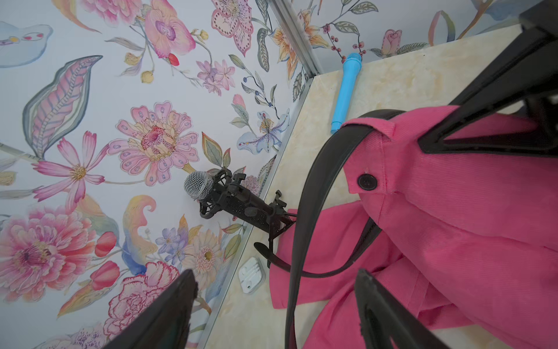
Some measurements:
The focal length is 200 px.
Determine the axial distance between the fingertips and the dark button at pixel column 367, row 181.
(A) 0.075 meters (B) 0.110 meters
B

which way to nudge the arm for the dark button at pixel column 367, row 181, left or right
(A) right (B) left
A

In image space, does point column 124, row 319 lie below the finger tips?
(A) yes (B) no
A

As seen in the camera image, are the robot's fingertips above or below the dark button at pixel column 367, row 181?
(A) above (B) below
B

